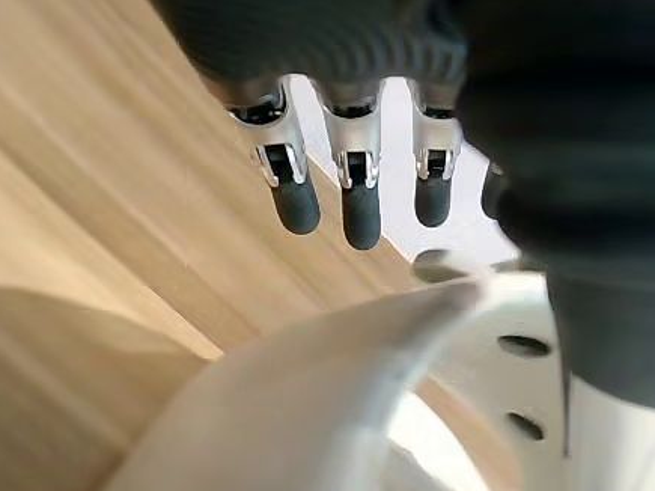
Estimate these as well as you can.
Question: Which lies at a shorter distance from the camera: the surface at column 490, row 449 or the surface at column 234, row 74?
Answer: The surface at column 234, row 74.

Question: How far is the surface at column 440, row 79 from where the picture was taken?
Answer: Approx. 3.0 inches.

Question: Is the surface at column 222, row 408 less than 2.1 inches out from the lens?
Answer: No.

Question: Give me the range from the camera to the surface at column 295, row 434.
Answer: Approx. 2.7 inches.

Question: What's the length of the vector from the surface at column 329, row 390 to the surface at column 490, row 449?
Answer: Approx. 4.1 inches.

